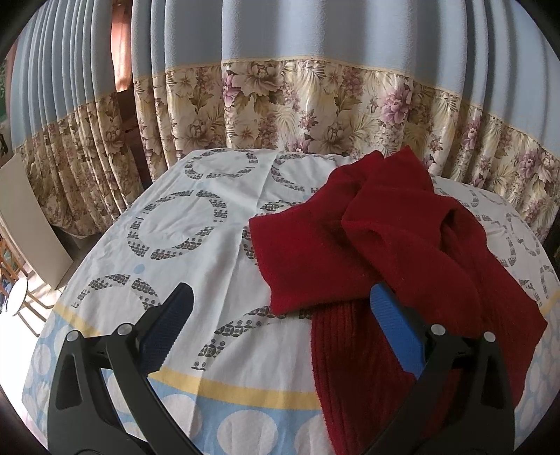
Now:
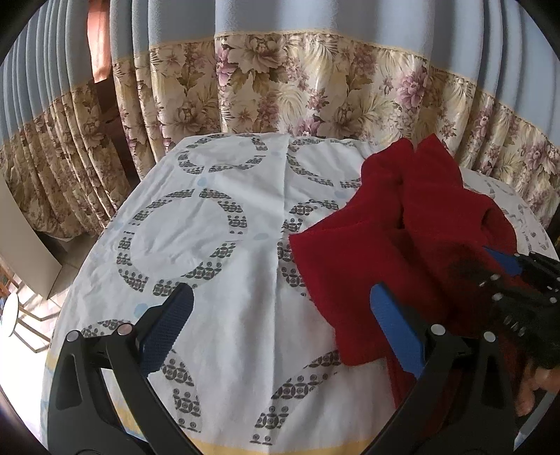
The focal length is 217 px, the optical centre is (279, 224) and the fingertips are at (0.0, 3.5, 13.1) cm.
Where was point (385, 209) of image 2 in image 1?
[333, 205]
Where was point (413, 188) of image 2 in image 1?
[367, 190]
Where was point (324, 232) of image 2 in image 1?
[272, 219]
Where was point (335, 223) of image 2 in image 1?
[289, 214]
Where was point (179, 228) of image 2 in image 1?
[176, 217]
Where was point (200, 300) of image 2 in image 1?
[181, 263]
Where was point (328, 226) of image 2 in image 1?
[277, 215]
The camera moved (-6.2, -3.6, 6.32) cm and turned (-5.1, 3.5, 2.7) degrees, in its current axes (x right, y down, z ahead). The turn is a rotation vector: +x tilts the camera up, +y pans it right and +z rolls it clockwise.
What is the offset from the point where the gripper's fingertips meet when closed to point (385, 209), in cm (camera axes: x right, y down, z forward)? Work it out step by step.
Same point in image 1: (333, 205)
Lens distortion: too large to triangulate
Estimated depth ≈ 21.1 cm
Right of the camera ≈ 11.3 cm
Down from the camera ≈ -1.5 cm
From the fingertips = (right, down, depth) - fingertips = (11.3, -1.5, 21.1) - (0.0, 3.5, 13.1) = (11.3, -5.0, 8.0) cm
Between the fingers? no
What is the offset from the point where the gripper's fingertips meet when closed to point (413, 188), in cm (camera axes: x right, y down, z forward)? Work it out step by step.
Same point in image 1: (367, 190)
Lens distortion: too large to triangulate
Estimated depth ≈ 22.6 cm
Right of the camera ≈ 16.4 cm
Down from the camera ≈ -4.3 cm
From the fingertips = (right, down, depth) - fingertips = (16.4, -4.3, 22.6) - (0.0, 3.5, 13.1) = (16.4, -7.8, 9.5) cm
Between the fingers? no
